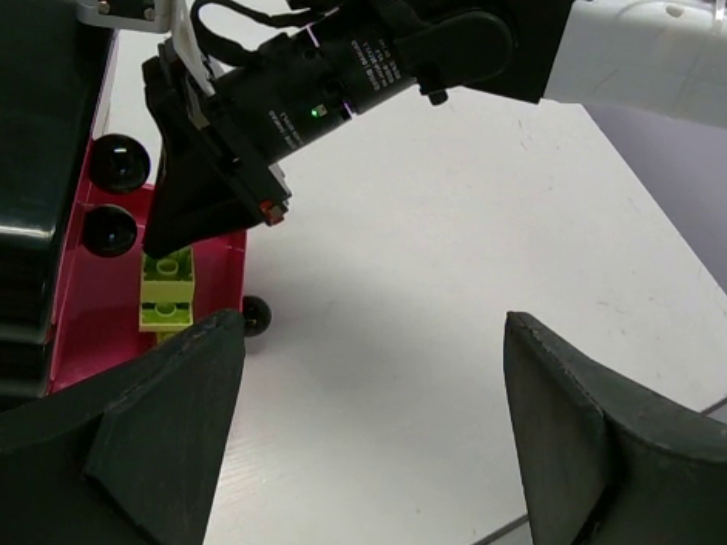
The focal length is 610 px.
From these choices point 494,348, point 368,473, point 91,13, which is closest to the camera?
point 91,13

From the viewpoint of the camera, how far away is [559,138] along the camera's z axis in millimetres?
802

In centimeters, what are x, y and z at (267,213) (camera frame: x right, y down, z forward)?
(-5.5, -3.4, 35.3)

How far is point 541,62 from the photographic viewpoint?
0.930ft

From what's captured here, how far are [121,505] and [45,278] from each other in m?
0.182

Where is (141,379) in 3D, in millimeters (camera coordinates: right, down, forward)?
(-36, 17, 100)

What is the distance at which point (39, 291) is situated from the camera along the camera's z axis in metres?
0.244

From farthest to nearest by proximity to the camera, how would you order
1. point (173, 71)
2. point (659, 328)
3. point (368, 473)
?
point (659, 328)
point (368, 473)
point (173, 71)

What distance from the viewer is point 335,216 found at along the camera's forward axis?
1.832ft

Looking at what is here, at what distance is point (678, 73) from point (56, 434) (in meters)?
0.295

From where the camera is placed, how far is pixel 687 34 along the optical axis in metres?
0.262

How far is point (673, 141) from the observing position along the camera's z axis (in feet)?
2.758

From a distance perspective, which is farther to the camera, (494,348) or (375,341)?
(494,348)

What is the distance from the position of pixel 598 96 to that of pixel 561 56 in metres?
0.030

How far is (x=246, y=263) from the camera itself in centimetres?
49.2

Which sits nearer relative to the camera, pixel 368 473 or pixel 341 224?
pixel 368 473

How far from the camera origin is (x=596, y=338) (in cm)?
60.9

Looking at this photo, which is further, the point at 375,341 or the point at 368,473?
the point at 375,341

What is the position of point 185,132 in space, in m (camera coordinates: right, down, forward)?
(-0.091, -0.072, 0.314)

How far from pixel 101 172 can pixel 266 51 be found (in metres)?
0.104

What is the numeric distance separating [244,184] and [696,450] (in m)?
0.301

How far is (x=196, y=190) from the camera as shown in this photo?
353mm

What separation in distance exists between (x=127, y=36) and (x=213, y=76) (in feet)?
1.046
